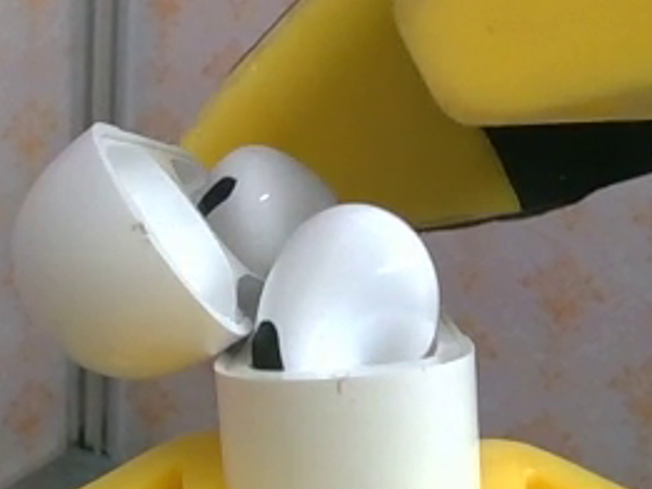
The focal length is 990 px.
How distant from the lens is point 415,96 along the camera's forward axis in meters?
0.167

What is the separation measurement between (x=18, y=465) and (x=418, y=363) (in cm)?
85.6

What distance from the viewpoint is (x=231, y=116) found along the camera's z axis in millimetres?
154

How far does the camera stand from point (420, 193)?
0.166m

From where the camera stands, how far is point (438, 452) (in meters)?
0.076

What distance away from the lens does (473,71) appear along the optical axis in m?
0.092

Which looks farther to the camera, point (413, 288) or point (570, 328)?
point (570, 328)

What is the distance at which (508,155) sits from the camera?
0.173 metres

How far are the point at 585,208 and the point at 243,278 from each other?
63.2 centimetres

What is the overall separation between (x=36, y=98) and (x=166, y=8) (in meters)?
0.129

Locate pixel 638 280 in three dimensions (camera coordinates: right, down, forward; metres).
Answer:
(0.218, 0.024, 0.689)

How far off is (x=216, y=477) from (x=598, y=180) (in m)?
0.116

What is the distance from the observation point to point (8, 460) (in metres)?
0.862

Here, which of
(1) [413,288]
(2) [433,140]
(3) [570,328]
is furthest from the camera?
(3) [570,328]

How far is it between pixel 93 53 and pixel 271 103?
0.703 meters

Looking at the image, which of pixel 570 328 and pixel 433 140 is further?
pixel 570 328

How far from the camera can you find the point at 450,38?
9.2 centimetres

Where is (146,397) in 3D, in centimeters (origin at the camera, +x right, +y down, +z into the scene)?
(-16.4, 13.8, 92.1)

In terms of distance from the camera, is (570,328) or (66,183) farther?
(570,328)

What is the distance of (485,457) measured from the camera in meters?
0.089

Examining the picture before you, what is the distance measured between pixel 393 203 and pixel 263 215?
0.202ft

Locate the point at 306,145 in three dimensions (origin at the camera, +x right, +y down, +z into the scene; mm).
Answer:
(-3, -16, 158)

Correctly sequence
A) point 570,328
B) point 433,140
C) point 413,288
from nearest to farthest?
point 413,288 < point 433,140 < point 570,328
